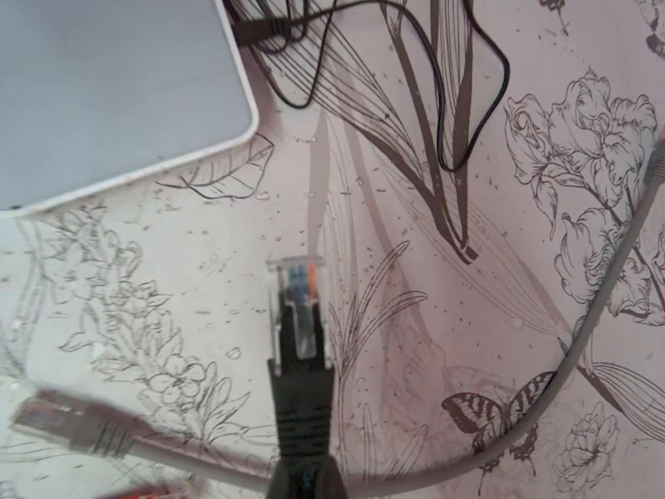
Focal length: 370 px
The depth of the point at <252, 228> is 17 cm.
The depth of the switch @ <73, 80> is 12 cm.
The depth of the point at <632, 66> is 27 cm.
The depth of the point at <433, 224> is 21 cm.
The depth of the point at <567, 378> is 25 cm.
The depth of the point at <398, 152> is 20 cm.
